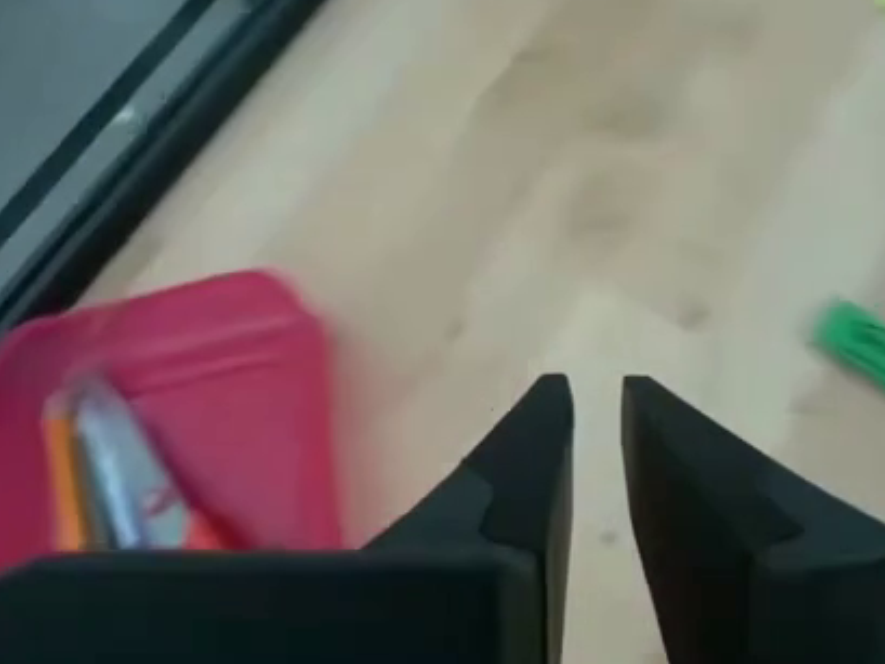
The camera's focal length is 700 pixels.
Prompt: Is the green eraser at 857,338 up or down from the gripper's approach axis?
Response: Down.

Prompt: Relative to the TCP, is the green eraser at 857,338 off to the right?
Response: Yes.

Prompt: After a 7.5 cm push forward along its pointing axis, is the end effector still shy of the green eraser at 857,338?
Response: Yes.

